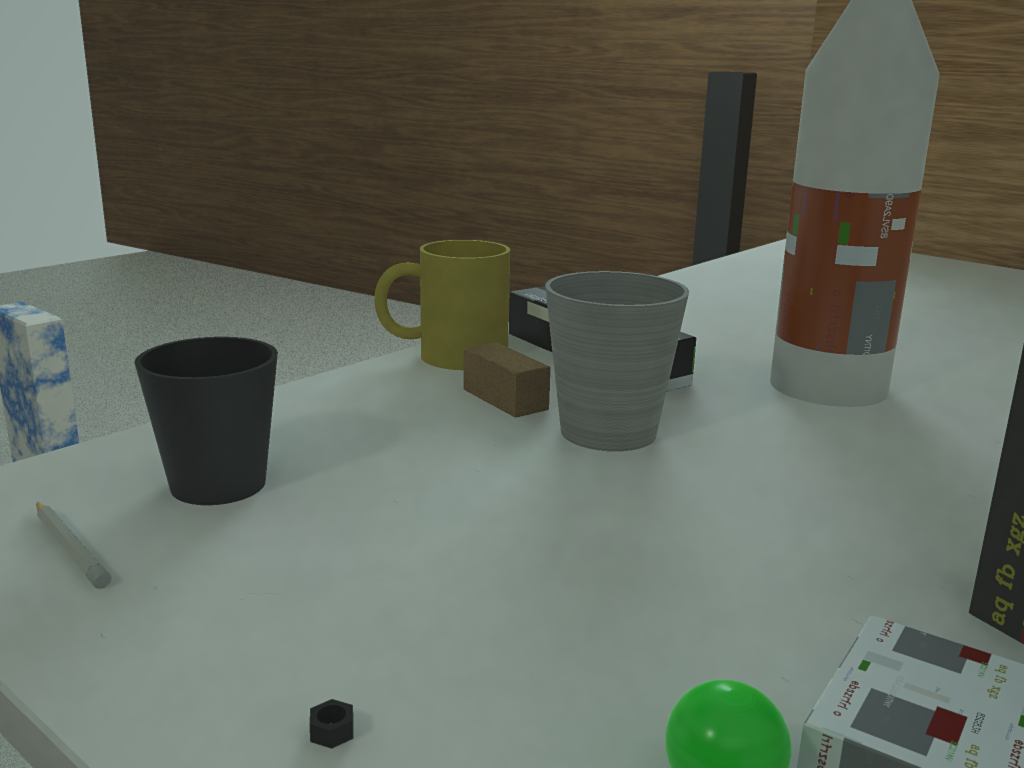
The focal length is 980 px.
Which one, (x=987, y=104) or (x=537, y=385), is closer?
(x=537, y=385)

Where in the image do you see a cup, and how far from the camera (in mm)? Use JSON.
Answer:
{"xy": [211, 414], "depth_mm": 523}

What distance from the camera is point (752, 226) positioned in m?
3.380

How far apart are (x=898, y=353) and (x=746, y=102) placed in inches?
101.51

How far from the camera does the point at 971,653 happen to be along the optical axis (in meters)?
0.384

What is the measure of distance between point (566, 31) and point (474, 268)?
306.2cm

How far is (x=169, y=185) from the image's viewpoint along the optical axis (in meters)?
4.995

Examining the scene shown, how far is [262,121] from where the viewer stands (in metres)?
4.518

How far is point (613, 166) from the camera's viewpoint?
3607 millimetres

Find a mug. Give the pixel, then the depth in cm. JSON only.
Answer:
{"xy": [454, 299], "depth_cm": 76.0}

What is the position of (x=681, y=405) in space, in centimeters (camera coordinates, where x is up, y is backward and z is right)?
(-1.6, -71.5, 12.3)

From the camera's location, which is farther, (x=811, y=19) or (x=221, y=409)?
(x=811, y=19)

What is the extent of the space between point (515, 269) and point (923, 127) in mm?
3328

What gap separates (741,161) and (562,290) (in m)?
2.820

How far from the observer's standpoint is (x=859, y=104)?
0.652 m

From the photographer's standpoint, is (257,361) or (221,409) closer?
(221,409)

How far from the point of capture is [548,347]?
0.829 meters

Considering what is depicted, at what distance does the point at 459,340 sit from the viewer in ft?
2.528

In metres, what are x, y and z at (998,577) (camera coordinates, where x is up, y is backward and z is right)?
(-0.087, -0.444, 0.220)
